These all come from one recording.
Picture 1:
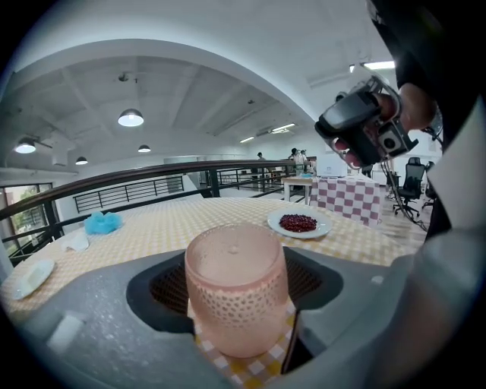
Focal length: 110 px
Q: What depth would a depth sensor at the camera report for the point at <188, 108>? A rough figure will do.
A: ~3.7 metres
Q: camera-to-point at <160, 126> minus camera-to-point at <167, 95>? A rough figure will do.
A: ~1.8 metres
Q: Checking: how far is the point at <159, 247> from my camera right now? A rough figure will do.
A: ~0.2 metres
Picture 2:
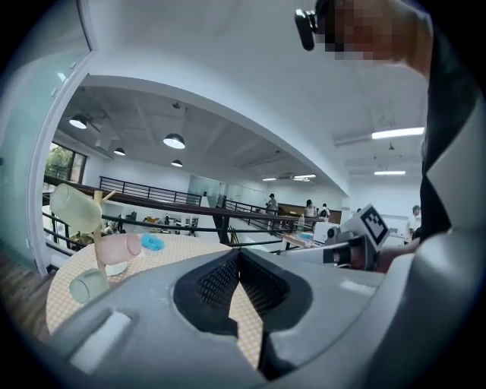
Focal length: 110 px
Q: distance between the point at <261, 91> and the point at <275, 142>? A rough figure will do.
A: ~0.9 metres
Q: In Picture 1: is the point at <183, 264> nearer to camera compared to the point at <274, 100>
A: yes
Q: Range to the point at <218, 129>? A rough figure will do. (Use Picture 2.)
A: ~4.0 metres
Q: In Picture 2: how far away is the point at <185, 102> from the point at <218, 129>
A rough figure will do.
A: ~3.2 metres
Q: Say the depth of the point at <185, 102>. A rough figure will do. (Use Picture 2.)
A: ~1.1 metres
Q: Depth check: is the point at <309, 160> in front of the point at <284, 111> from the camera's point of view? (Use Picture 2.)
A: no
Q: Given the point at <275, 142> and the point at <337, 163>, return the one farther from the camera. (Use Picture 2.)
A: the point at <337, 163>
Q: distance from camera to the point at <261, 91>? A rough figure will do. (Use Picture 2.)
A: ~1.5 metres
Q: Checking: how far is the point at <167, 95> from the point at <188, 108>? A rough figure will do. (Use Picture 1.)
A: ~1.1 metres
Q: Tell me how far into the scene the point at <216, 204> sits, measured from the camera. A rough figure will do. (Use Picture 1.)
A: ~0.5 metres
